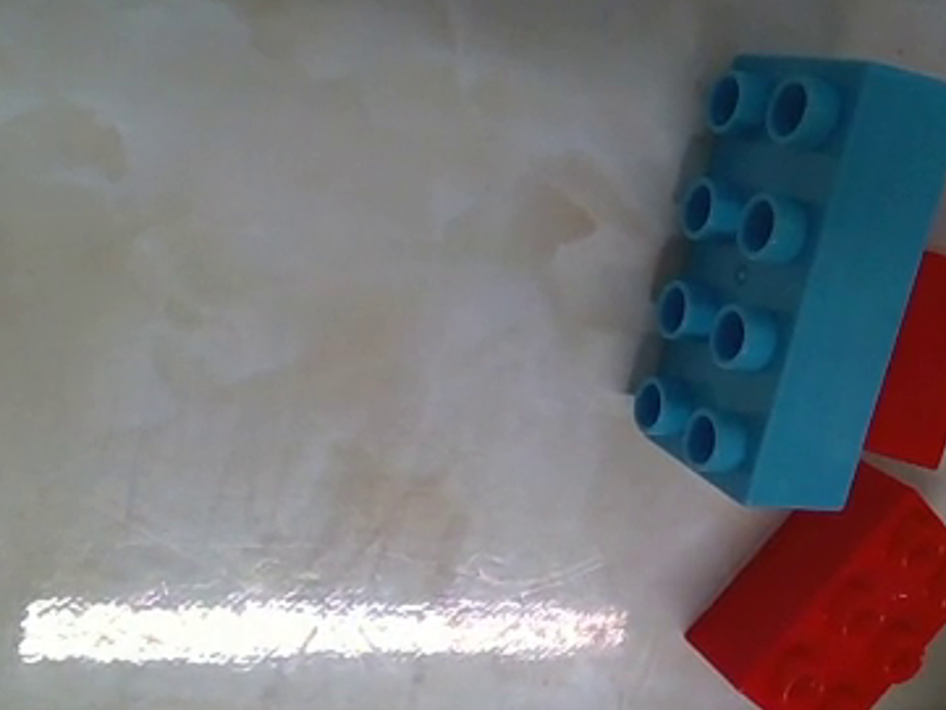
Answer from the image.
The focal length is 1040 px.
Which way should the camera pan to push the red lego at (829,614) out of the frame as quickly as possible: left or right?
Left.

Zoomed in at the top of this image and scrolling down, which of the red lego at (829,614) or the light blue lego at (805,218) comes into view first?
The light blue lego.

